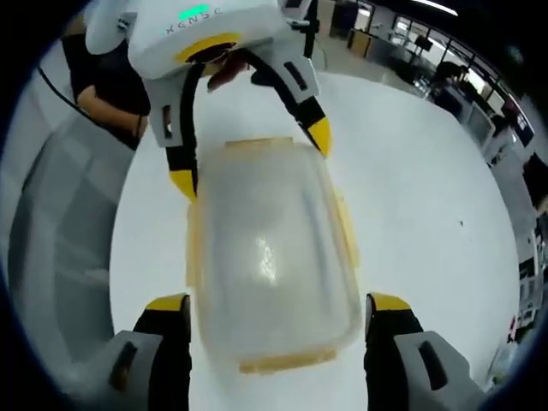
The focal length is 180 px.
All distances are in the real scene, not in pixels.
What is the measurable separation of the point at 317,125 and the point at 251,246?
0.116m

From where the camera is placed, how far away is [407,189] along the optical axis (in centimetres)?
23.1

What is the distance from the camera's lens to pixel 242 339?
0.377ft

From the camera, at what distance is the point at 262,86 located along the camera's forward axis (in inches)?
13.22

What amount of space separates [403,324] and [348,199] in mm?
176

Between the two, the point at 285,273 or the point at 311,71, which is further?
the point at 285,273

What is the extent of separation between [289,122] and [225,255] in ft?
0.763

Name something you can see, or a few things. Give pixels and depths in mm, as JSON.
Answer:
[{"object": "container", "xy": [270, 257], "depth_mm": 147}]

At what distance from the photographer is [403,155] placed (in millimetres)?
265

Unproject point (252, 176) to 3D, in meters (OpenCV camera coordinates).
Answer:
(-0.024, -0.034, 0.179)

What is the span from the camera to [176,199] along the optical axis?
0.678ft

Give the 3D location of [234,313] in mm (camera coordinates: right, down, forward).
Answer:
(-34, 83, 125)

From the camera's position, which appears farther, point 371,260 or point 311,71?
point 371,260

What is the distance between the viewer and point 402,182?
9.27 inches

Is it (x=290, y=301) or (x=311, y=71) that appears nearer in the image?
(x=311, y=71)

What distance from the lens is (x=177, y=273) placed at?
0.554 feet

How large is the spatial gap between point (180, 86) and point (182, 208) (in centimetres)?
14.7

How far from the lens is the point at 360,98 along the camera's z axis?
1.131ft
